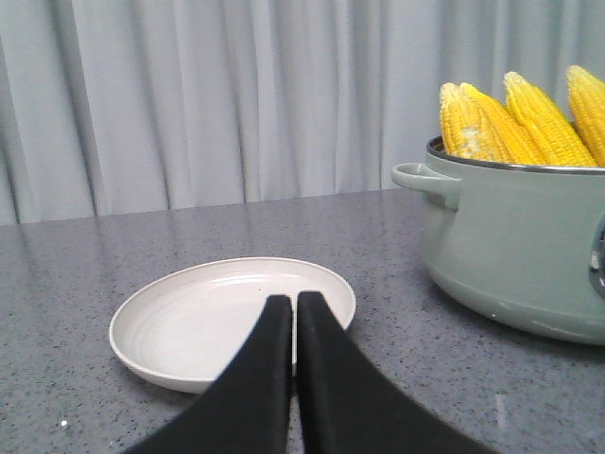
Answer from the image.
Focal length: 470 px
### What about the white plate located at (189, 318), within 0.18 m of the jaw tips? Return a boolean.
False

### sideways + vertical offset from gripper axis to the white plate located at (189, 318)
0.083 m to the left, 0.171 m down

